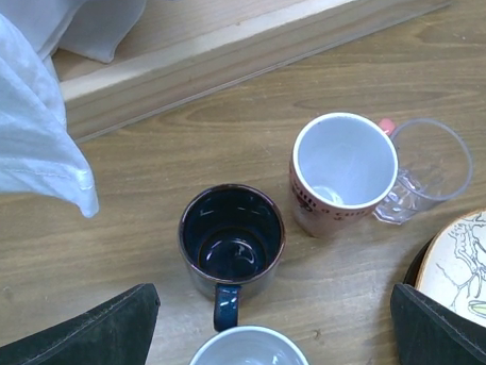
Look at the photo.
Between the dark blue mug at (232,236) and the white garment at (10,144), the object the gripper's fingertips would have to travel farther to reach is the dark blue mug.
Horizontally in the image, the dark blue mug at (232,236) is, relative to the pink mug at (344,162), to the left.
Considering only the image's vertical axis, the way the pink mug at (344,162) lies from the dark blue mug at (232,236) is up.
